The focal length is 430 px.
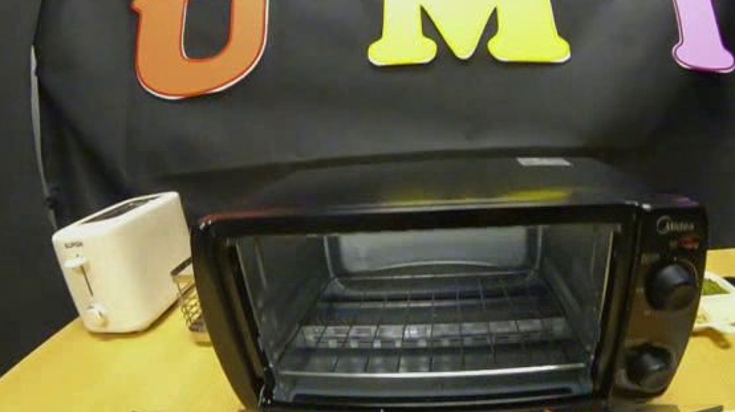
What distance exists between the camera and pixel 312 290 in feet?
1.348

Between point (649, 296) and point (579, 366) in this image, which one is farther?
point (579, 366)

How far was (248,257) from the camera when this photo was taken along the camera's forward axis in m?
0.286

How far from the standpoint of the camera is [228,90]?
672mm

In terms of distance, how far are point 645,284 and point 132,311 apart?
0.547m

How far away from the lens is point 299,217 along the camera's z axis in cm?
24.6

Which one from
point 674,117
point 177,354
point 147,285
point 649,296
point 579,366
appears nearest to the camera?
point 649,296

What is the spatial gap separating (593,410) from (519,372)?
68 mm

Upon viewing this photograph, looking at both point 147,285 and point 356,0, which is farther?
point 356,0

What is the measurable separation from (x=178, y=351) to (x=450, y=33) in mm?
642

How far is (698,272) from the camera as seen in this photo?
0.205 meters

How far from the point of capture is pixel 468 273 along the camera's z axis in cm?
46.1

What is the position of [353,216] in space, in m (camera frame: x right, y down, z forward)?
(-0.008, 0.007, 0.240)

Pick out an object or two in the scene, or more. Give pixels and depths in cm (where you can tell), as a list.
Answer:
- wire rack (425, 333)
- white toaster (122, 260): 45.6 cm
- black electric oven (445, 207): 23.2 cm

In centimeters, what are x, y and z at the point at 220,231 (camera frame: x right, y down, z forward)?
(-9.3, 1.6, 25.7)

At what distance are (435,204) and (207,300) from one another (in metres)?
0.171

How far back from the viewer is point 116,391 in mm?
354

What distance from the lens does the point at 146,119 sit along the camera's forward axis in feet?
2.277
